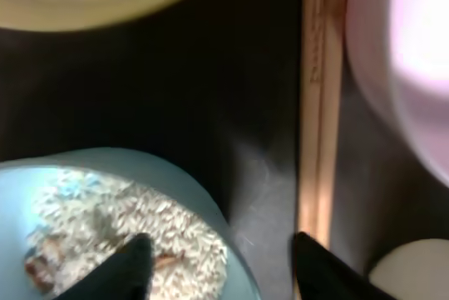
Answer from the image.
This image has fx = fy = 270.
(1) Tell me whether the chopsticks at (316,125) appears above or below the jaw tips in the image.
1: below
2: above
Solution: 2
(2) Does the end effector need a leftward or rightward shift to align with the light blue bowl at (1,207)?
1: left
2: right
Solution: 1
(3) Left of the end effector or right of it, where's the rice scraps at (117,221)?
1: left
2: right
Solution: 1
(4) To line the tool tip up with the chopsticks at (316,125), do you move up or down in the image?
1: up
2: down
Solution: 1
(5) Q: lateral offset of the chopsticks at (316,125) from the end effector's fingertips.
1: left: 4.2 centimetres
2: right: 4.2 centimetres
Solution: 2
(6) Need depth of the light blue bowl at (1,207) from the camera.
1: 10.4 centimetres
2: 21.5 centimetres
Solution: 1
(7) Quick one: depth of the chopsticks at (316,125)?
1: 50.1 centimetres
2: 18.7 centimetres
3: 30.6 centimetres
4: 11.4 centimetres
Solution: 4
